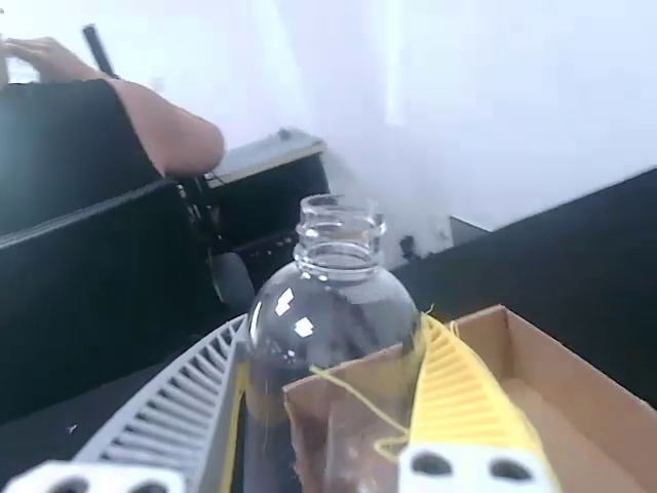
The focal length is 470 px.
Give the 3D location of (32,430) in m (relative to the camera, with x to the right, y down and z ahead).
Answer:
(-0.264, 0.177, 0.433)

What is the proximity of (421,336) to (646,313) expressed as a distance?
33.3 cm

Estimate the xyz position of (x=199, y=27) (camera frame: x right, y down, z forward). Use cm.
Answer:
(-34.7, -63.0, 138.7)

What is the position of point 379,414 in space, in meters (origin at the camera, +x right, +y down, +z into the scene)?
(0.013, 0.037, 0.099)

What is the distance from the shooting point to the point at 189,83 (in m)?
1.43

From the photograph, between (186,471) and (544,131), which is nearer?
(186,471)

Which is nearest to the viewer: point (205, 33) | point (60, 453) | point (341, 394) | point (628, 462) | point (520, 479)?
point (520, 479)

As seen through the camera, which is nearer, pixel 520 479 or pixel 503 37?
pixel 520 479

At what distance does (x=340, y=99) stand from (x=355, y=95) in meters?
0.05

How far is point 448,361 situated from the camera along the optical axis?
0.10m

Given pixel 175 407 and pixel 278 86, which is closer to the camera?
pixel 175 407

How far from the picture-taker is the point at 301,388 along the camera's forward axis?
3.84 inches

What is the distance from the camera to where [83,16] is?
1.34 meters

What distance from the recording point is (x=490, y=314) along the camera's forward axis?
303 mm

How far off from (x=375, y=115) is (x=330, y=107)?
0.14 m

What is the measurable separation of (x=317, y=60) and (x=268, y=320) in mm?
1365

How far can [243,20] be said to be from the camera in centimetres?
137.8

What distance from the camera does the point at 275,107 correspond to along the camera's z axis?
4.763ft

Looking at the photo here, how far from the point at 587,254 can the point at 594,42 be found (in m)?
0.45

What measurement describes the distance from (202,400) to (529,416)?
263mm

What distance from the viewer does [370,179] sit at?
1.47 metres

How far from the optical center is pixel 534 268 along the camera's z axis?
17.95 inches

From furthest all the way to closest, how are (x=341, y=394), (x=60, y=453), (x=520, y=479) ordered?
1. (x=60, y=453)
2. (x=341, y=394)
3. (x=520, y=479)
